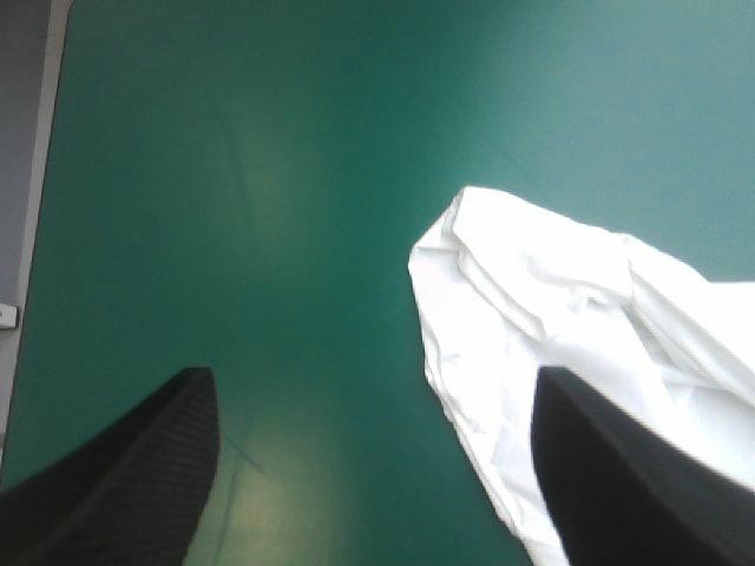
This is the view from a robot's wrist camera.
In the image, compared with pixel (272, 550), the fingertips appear higher.
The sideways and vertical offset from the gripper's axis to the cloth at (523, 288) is 99 mm right and 84 mm down.
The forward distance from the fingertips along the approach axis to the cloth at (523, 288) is 247 mm.
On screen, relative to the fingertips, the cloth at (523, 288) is higher.
